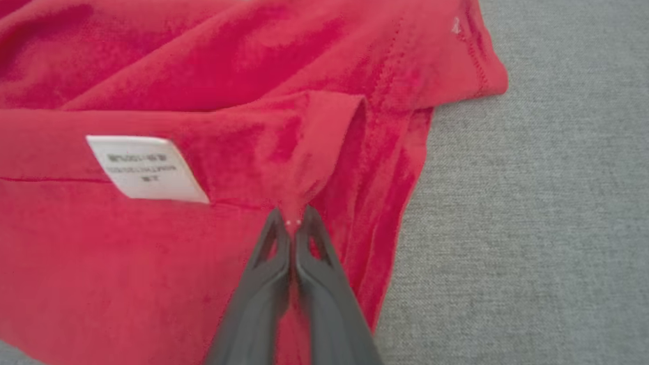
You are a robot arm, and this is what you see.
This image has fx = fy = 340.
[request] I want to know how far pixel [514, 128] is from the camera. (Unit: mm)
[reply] That's 158 millimetres.
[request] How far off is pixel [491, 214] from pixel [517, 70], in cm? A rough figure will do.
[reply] 8 centimetres
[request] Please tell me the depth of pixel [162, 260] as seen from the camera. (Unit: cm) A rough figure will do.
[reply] The camera is 13 centimetres from pixel [162, 260].
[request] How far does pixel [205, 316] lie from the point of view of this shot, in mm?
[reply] Somewhere near 120 millimetres.
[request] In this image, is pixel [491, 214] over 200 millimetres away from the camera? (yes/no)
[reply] no
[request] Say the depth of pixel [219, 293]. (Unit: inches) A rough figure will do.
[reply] It's about 5 inches away.
